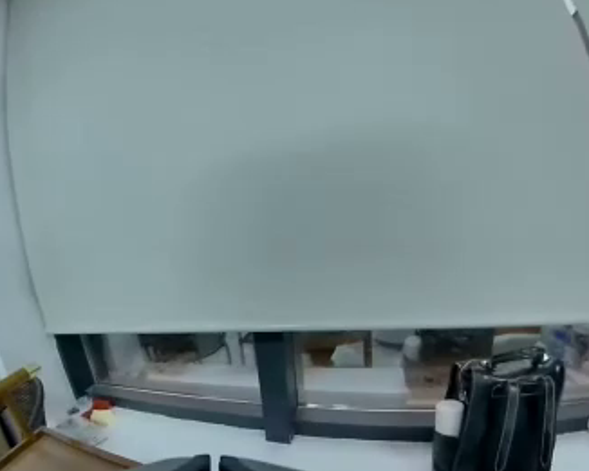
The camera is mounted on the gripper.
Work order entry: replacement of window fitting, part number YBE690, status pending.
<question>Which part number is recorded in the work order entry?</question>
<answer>The recorded part number is YBE690.</answer>
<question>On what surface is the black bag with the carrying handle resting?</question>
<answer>On the white windowsill.</answer>
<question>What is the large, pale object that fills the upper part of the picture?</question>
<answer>A roller blind.</answer>
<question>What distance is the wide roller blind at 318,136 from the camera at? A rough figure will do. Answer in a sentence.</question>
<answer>The camera sees the wide roller blind at 318,136 at a depth of 571 mm.</answer>
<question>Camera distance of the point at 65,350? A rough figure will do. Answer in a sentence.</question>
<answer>Seen from the camera, the point at 65,350 lies at a depth of 802 mm.</answer>
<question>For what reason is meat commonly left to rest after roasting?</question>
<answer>Resting allows the juices to redistribute, so that the meat remains moist when it is carved.</answer>
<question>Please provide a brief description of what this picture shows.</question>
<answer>The picture shows a large pale blind lowered over most of a dark-framed window, with a black bag standing at the lower right and a few small items at the lower left.</answer>
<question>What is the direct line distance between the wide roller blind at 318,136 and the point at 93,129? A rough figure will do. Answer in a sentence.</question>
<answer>Measured point to point, the wide roller blind at 318,136 and the point at 93,129 are 613 mm apart.</answer>
